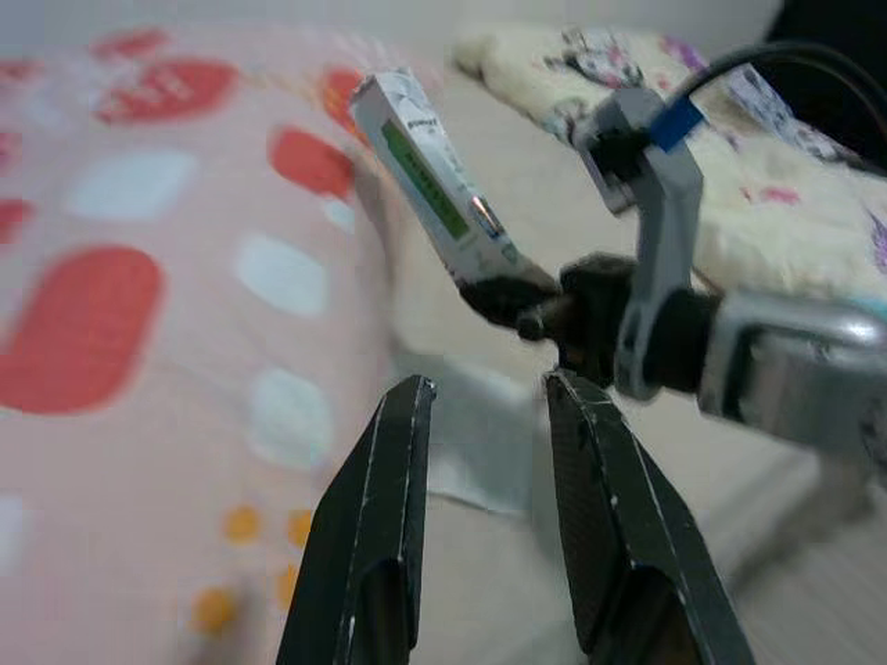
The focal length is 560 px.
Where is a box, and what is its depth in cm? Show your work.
Pixel: (428, 178)
Opposite edges: (365, 79), (503, 279)
Span in the image = √((503 - 365)² + (279 - 79)²) = 243 px
Physical span ≈ 13.2 cm
Depth = focal length · physical span / span in the image = 560 · 13.2 / 243 = 30.4 cm
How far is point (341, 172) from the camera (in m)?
0.32
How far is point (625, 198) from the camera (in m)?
0.25
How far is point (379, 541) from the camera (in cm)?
6.8
